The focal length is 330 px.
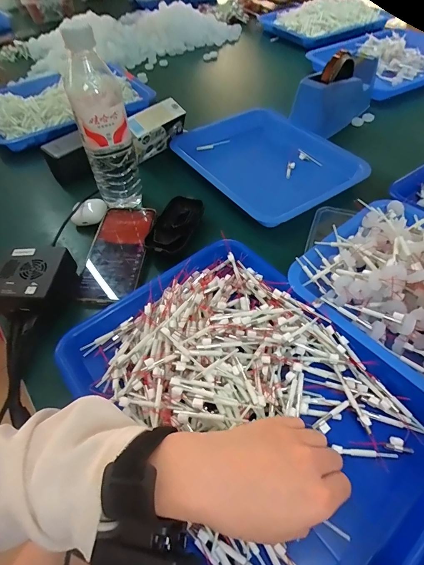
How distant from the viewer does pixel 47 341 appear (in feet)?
1.148

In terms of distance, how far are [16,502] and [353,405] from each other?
280 millimetres

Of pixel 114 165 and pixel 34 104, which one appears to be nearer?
pixel 114 165

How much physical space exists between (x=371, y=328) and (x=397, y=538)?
0.172 m

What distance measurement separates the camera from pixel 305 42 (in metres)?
0.898

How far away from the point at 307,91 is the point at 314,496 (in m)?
0.592

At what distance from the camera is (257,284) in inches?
15.14

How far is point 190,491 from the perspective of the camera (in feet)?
0.646

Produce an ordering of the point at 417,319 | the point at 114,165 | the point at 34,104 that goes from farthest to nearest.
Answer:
1. the point at 34,104
2. the point at 114,165
3. the point at 417,319

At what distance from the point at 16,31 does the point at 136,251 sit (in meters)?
1.302

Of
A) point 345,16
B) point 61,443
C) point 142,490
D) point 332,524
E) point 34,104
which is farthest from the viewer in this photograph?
point 345,16

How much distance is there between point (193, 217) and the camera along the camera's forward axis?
0.460 metres

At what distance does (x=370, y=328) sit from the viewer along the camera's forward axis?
0.336 metres

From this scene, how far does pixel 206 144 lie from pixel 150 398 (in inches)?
18.84

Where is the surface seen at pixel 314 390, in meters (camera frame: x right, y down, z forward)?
(0.098, 0.103, 0.316)

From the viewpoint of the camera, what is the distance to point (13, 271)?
384 mm

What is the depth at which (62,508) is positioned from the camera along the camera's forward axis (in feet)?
0.703

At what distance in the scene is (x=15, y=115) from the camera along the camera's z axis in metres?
0.693

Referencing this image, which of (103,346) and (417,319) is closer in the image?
(417,319)

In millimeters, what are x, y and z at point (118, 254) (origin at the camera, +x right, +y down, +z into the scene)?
(-124, -38, 438)

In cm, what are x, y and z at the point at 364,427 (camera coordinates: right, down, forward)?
(13.6, 13.0, 29.5)

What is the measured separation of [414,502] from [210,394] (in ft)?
0.590

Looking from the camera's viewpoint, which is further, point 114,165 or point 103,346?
point 114,165
